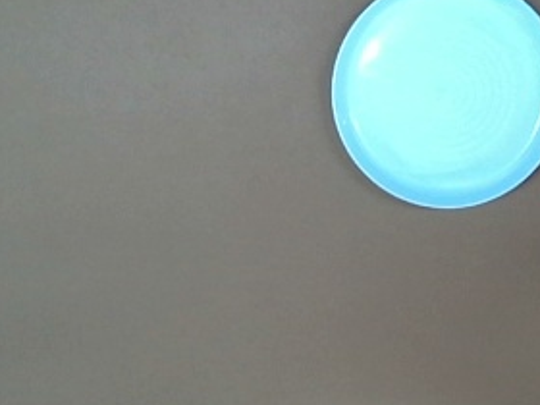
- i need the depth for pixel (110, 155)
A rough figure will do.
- The depth is 67 centimetres.
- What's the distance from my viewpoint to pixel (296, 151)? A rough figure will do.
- Close to 64 centimetres.
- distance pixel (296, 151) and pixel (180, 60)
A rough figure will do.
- Straight line: 12 centimetres.
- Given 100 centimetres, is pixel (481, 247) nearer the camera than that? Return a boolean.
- True
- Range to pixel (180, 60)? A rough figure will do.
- It's 65 centimetres away.
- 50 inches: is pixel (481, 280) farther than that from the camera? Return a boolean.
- False
